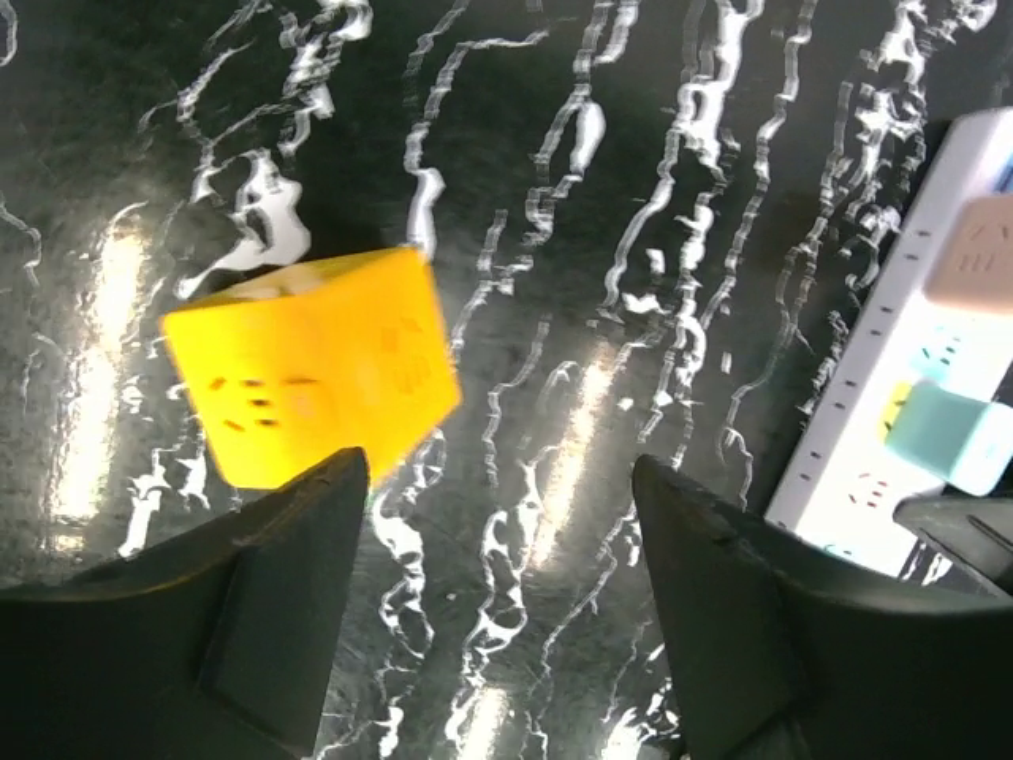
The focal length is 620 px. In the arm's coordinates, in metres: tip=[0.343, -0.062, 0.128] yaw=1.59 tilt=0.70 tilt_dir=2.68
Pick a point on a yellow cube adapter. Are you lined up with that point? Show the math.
Yellow cube adapter: at (311, 360)
Going straight down, the gripper lands at: (435, 398)
Error right in the picture ≈ -0.040 m
Error up in the picture ≈ 0.020 m
Picture right, in the arm's axes = (cos(yaw), sin(yaw)) = (cos(1.59), sin(1.59)) = (-0.019, 1.000)
Picture up, in the arm's axes = (-sin(yaw), cos(yaw)) = (-1.000, -0.019)
Move = error right * picture right + error up * picture up = -0.040 * (-0.019, 1.000) + 0.020 * (-1.000, -0.019) = (-0.019, -0.040) m
New position = tip + move = (0.343, -0.062) + (-0.019, -0.040) = (0.324, -0.102) m
Length of the move = sqrt((-0.019)^2 + (-0.040)^2) = 0.044 m
Lined up (within 0.02 m)? 0.044 >= 0.02, so no
